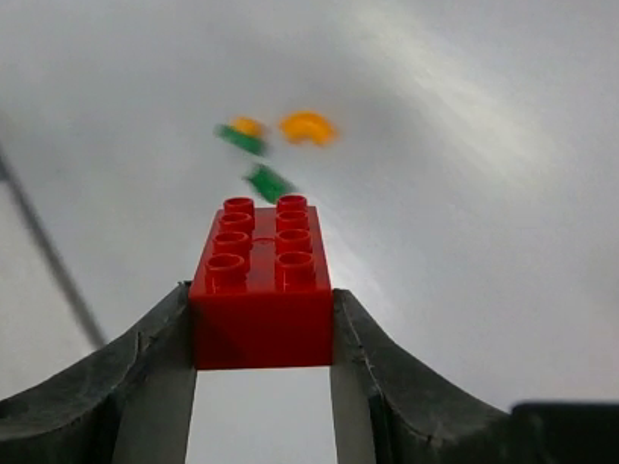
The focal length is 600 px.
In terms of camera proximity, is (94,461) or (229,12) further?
(229,12)

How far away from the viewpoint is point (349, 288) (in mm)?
407

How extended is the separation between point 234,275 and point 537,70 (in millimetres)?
300

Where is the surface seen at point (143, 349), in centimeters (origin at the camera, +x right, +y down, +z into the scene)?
(-2.8, 2.0, 10.0)

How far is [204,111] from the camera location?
474mm

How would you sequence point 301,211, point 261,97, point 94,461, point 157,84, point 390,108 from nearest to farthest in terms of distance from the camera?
point 94,461, point 301,211, point 390,108, point 261,97, point 157,84

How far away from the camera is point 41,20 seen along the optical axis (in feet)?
1.871

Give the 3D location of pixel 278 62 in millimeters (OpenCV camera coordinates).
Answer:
(-24, -128, 449)

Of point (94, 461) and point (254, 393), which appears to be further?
point (254, 393)

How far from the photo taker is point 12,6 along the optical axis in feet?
1.939

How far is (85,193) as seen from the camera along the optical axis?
0.520 meters

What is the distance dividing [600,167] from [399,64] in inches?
5.67

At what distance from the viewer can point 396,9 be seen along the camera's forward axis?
414 millimetres

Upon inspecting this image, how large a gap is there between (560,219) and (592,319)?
60 millimetres

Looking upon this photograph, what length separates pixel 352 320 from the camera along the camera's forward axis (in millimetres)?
119

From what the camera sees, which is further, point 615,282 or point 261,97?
point 261,97

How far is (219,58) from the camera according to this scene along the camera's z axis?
1.553 ft

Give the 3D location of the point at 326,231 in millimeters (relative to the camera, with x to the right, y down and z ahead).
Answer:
(12, -1, 418)

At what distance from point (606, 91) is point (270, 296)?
30.1 cm

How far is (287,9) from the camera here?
1.480ft

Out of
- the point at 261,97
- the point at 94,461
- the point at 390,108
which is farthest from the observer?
the point at 261,97

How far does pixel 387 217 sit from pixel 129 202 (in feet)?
0.740

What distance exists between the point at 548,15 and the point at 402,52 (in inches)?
3.65
